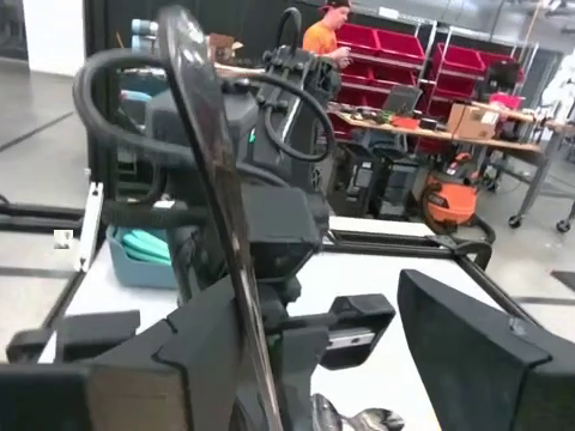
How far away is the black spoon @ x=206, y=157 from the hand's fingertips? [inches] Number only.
2
